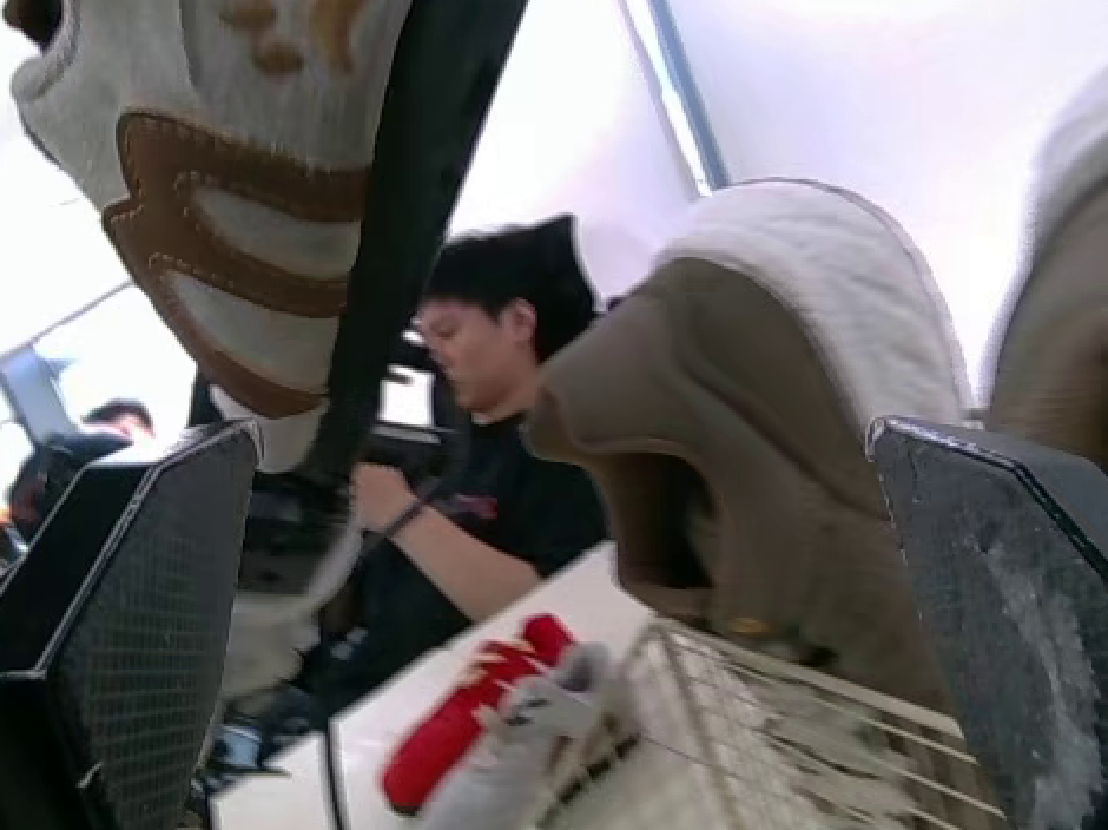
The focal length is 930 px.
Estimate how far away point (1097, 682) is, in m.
0.07
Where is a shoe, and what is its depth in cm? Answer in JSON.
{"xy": [437, 743], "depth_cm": 58.5}
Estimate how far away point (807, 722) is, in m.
0.29
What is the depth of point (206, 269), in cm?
13.0
